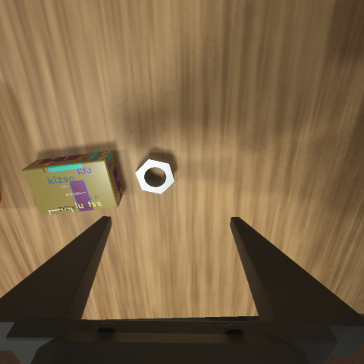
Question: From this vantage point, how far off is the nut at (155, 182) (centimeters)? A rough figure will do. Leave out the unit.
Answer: 18

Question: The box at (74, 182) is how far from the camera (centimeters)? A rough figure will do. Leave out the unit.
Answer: 16

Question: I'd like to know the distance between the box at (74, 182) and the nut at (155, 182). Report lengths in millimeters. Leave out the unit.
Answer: 59

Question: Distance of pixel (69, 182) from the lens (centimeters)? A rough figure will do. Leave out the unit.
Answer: 16

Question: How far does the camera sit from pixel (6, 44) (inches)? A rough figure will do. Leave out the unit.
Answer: 5

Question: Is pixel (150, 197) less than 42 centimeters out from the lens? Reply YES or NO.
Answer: YES

